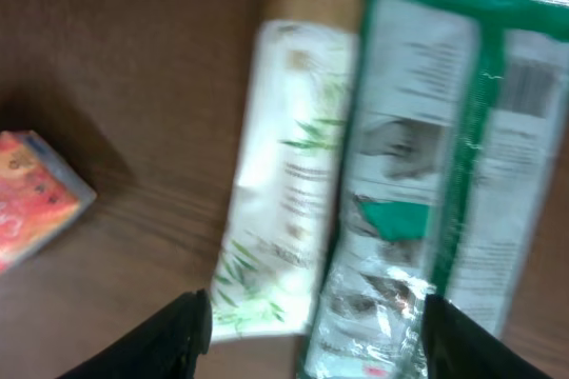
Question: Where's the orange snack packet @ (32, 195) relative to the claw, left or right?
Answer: left

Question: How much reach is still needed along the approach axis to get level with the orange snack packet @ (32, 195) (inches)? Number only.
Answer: 3.6

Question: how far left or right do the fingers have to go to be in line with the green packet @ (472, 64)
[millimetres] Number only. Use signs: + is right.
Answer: +100

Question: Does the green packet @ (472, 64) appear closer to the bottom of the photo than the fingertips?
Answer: no

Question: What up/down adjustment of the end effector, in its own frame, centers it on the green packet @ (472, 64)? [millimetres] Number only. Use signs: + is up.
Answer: +54

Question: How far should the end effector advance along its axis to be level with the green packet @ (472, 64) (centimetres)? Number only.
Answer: 14.8

